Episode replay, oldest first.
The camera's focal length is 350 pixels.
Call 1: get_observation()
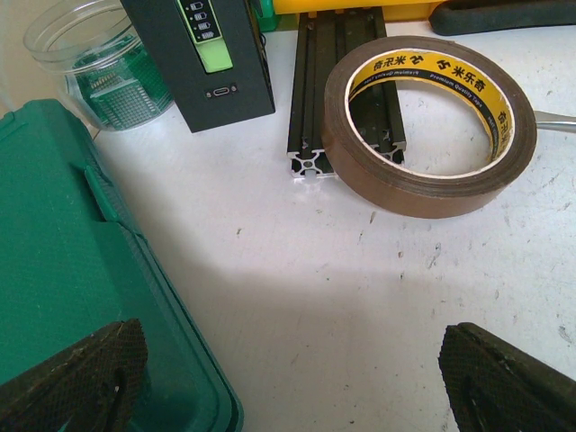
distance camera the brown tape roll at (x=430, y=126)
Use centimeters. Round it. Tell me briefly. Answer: 20 cm or so.
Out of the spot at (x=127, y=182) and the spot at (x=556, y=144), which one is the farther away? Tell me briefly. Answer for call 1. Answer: It would be the spot at (x=127, y=182).
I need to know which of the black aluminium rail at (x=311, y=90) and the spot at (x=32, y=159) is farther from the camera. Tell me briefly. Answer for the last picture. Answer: I think the black aluminium rail at (x=311, y=90).
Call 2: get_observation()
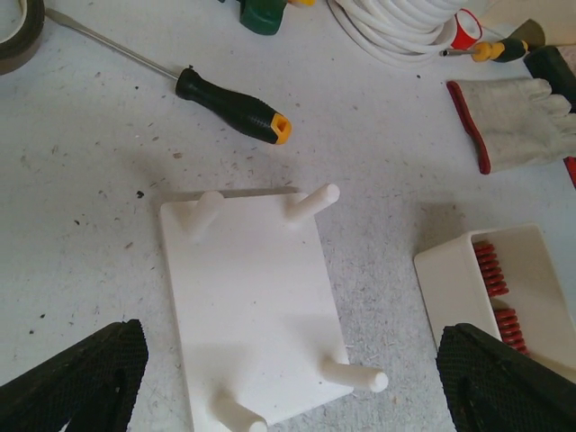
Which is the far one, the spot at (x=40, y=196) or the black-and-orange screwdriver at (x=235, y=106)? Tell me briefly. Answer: The black-and-orange screwdriver at (x=235, y=106) sits farther back.
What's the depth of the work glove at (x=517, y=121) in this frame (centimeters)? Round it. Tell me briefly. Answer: The depth is 48 cm.
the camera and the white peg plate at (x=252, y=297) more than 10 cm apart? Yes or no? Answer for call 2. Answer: Yes
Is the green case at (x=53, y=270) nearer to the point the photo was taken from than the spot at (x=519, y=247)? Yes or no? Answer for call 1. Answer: Yes
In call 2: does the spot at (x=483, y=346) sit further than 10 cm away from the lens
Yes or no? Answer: No
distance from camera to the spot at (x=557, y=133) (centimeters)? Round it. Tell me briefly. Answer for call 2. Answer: The depth is 49 cm.
